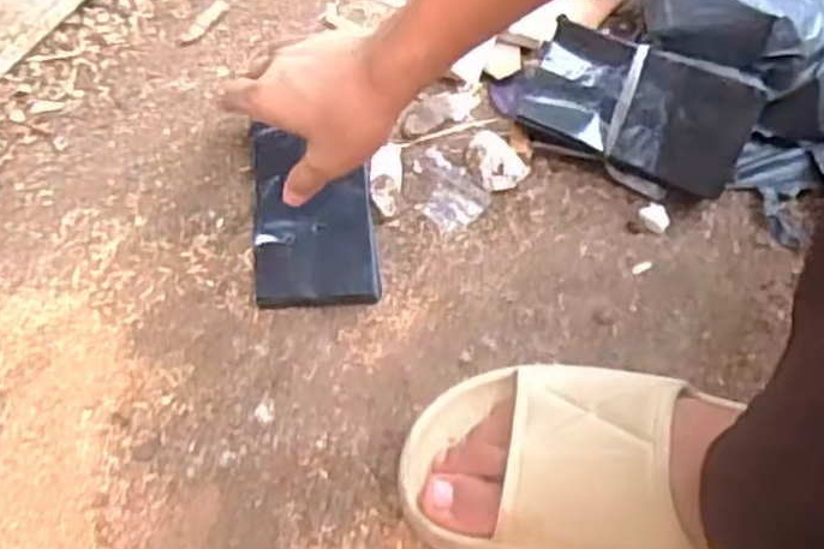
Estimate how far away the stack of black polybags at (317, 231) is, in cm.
58.3
